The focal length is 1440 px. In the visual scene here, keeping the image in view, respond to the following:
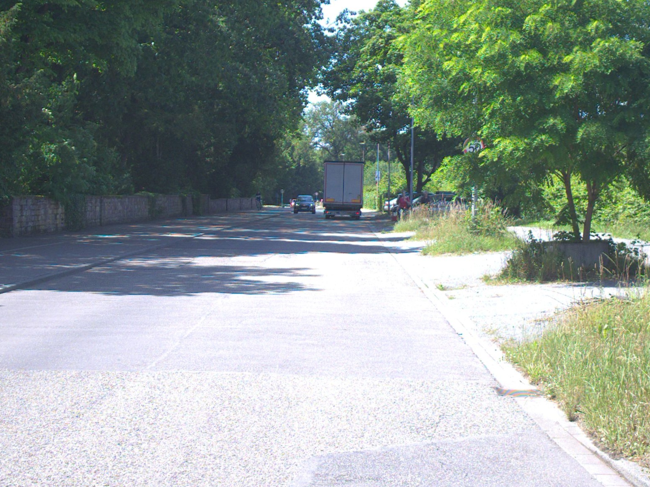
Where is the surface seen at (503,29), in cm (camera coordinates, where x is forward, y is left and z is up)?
(2305, -287, 341)

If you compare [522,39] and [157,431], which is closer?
[157,431]

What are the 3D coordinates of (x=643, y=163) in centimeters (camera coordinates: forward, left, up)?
(2466, -548, 136)

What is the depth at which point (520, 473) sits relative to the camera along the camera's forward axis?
7970 millimetres

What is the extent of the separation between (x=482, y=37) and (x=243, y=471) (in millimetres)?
18042

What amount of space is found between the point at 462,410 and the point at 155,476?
3.29 meters

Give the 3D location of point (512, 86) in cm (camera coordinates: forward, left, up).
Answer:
(2238, -293, 244)

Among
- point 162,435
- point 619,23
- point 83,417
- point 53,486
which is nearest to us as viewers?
point 53,486

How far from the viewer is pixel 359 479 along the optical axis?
302 inches

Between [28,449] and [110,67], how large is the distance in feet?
126

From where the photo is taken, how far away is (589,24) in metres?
23.1

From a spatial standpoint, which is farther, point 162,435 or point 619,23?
point 619,23

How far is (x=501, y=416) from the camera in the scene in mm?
10079

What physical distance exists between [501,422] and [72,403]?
3006 mm

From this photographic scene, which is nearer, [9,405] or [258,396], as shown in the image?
[9,405]

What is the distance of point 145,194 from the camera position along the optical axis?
6599cm

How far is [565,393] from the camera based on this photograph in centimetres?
1058

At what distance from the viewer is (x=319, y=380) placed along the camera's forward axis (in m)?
11.9

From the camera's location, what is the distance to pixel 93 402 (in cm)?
1015

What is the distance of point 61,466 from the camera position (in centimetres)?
774

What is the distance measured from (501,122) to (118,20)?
19020mm

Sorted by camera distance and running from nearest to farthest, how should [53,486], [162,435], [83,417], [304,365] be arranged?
[53,486]
[162,435]
[83,417]
[304,365]

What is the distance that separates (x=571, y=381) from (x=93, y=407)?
11.3ft
